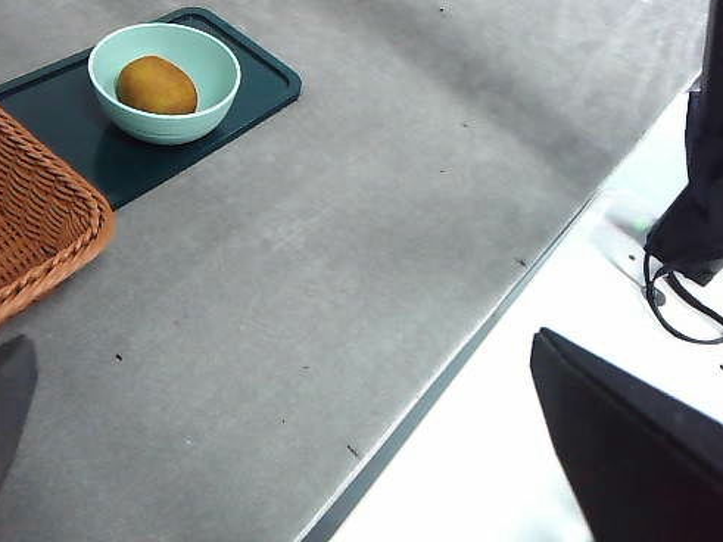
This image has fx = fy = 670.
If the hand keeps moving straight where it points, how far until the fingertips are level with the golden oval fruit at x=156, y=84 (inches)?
16.8 in
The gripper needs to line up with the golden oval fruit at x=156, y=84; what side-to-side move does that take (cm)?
10.5 cm to the left
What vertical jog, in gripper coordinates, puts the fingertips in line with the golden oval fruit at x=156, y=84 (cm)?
3.8 cm down
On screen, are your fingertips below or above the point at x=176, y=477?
above
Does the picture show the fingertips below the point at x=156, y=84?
yes
